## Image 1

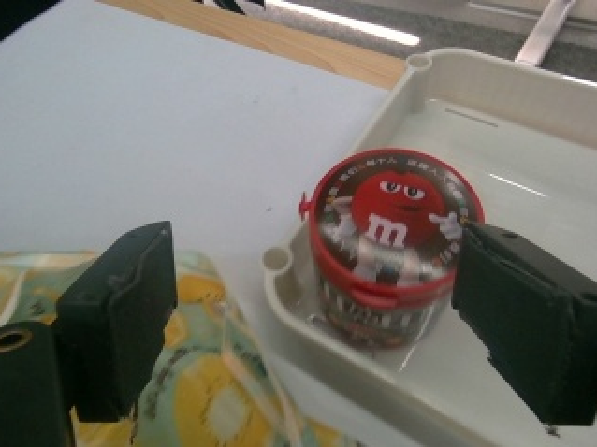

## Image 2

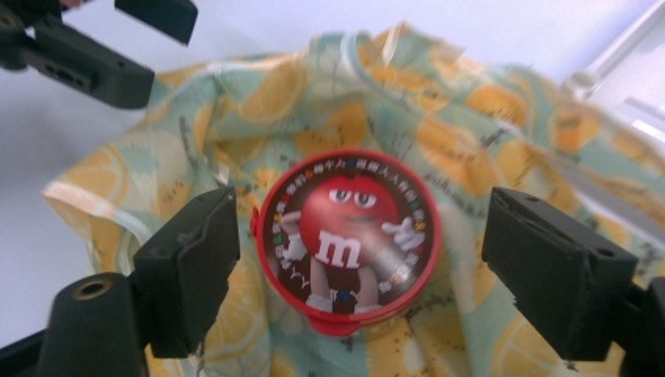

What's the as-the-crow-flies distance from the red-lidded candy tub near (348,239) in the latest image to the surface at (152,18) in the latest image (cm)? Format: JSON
{"result_cm": 16.3}
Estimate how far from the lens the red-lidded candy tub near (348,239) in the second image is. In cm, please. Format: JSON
{"result_cm": 11.2}
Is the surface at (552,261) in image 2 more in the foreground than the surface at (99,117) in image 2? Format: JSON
{"result": true}
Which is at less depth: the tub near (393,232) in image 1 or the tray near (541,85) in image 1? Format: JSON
{"result": "tub"}
